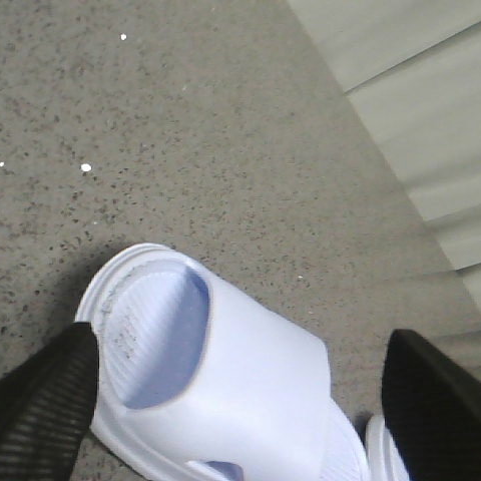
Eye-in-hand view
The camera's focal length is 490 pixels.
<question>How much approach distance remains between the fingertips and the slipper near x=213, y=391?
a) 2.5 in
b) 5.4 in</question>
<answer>a) 2.5 in</answer>
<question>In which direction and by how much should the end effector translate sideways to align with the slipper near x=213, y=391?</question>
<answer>0.5 in to the left</answer>
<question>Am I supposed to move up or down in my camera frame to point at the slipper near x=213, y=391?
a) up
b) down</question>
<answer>b) down</answer>
